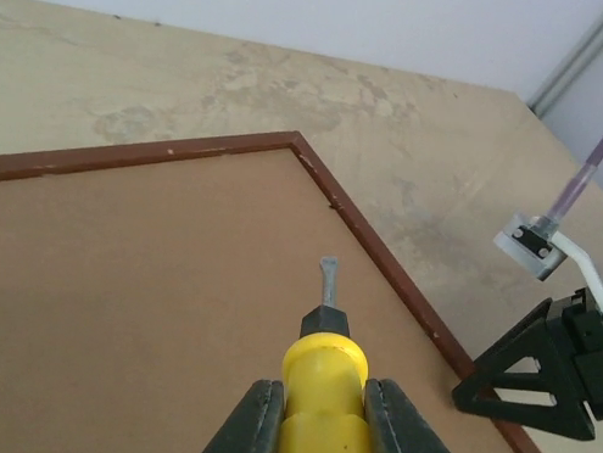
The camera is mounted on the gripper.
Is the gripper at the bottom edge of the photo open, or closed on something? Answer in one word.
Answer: Closed
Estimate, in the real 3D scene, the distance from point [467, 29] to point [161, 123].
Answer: Approx. 46.2 cm
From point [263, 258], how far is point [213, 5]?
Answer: Approx. 31.5 cm
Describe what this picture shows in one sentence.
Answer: A gripper holds a yellow-handled screwdriver above a brown board with a dark reddish-brown raised border, while another black gripper is partly visible at the right.
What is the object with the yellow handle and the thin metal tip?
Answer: A screwdriver
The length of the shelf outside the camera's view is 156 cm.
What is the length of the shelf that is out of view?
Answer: The shelf is 156 cm long.
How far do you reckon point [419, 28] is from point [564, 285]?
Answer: Approx. 37.1 cm
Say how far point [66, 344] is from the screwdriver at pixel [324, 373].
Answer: Approx. 21.1 cm
